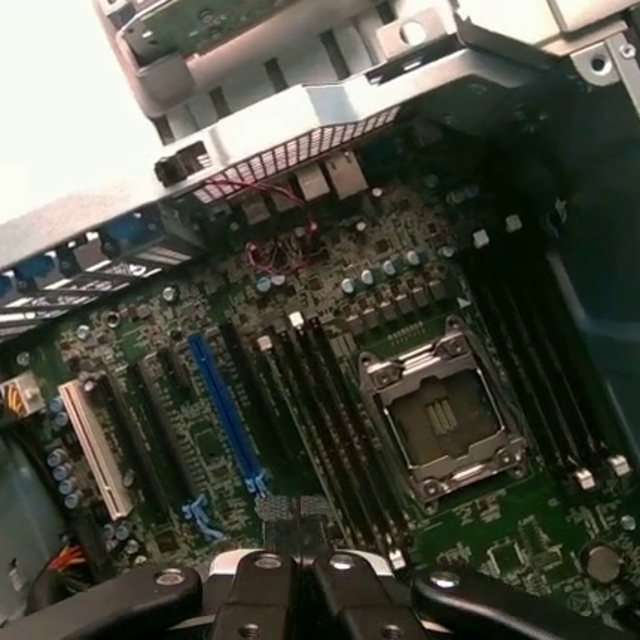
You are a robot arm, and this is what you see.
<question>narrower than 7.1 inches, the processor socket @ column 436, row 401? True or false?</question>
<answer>true</answer>
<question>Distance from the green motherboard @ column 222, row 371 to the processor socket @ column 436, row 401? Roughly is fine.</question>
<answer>about 5 inches</answer>
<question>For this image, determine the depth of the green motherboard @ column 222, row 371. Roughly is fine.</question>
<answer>about 14 inches</answer>
